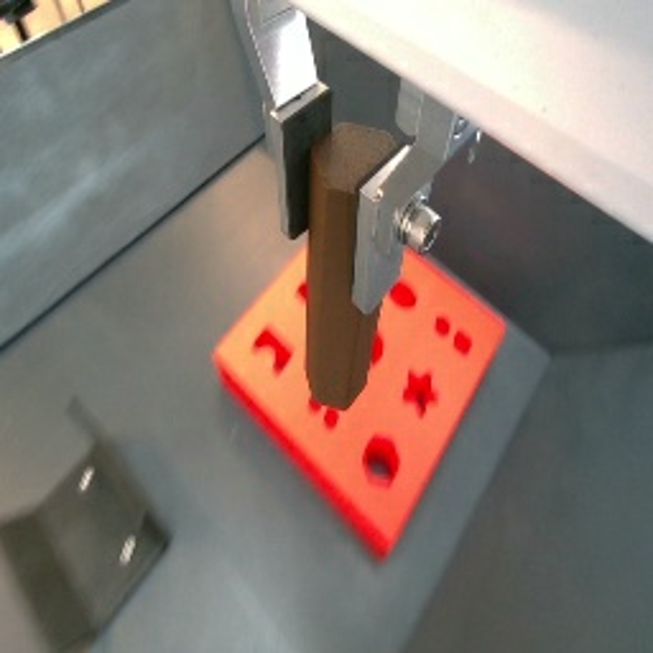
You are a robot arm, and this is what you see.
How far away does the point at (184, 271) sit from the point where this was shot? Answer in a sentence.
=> Its depth is about 0.533 meters.
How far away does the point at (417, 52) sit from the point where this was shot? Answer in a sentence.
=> Its depth is about 0.076 meters.
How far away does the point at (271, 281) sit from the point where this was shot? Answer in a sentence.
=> Its depth is about 0.527 meters.
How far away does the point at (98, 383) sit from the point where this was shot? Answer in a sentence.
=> Its depth is about 0.461 meters.
